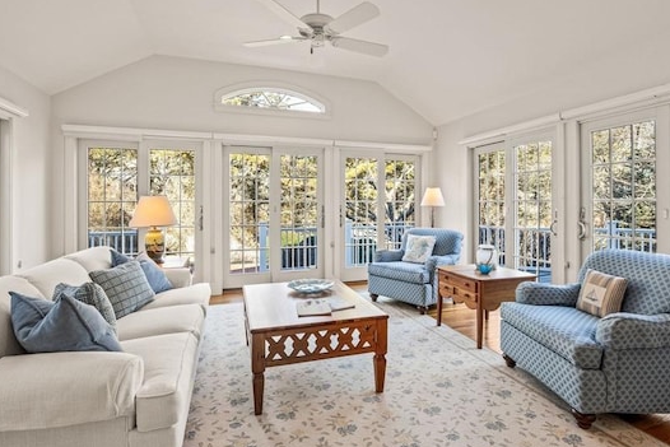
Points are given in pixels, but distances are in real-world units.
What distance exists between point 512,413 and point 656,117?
105 inches

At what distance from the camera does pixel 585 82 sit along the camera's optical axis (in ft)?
11.9

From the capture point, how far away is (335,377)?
2783mm

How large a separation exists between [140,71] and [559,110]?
188 inches

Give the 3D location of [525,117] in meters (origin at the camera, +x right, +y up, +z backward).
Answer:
(2.17, 1.21, -4.36)

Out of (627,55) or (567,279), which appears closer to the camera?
(627,55)

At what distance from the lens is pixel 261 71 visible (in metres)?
5.23

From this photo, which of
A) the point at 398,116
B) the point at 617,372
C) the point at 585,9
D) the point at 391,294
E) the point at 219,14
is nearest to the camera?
the point at 617,372

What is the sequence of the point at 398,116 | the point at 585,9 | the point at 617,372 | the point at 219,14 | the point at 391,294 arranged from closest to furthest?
the point at 617,372, the point at 585,9, the point at 219,14, the point at 391,294, the point at 398,116

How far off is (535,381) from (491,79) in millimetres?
3231

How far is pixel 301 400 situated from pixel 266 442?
43 centimetres

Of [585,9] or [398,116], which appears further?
[398,116]

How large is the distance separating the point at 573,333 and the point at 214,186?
4.25 m

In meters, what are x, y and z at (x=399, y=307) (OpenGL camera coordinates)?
(0.73, -0.93, -4.45)

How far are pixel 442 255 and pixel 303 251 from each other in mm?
1953

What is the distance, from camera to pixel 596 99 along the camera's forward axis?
3.53 m

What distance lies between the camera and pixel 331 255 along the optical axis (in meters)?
5.66

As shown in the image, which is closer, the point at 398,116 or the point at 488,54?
the point at 488,54

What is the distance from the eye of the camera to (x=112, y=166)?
192 inches

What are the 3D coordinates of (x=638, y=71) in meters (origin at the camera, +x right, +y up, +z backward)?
(2.55, 1.27, -3.15)

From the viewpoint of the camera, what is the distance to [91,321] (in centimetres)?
187

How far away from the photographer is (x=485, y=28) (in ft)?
11.9

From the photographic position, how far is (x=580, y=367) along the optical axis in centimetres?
207
